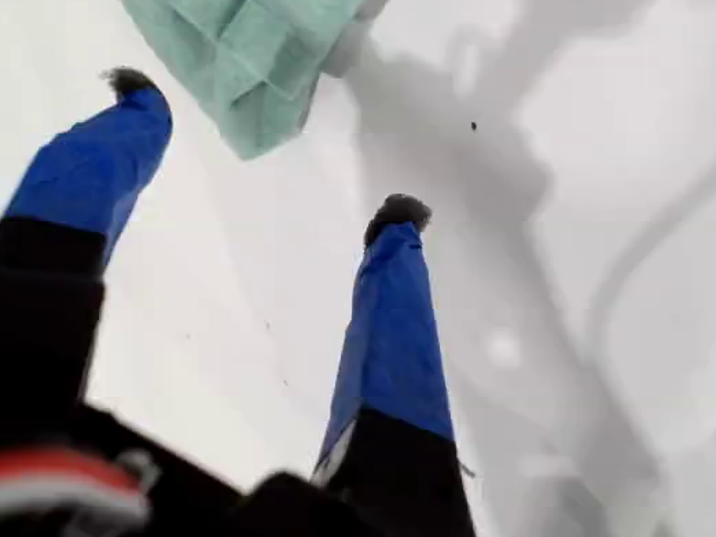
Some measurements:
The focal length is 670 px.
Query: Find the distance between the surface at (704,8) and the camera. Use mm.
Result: 199 millimetres
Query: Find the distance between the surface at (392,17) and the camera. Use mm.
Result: 246 millimetres
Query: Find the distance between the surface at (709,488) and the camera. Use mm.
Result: 240 millimetres
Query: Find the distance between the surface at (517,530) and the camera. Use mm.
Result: 289 millimetres
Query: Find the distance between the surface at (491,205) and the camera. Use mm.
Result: 252 millimetres
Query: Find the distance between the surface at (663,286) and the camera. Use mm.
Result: 229 millimetres
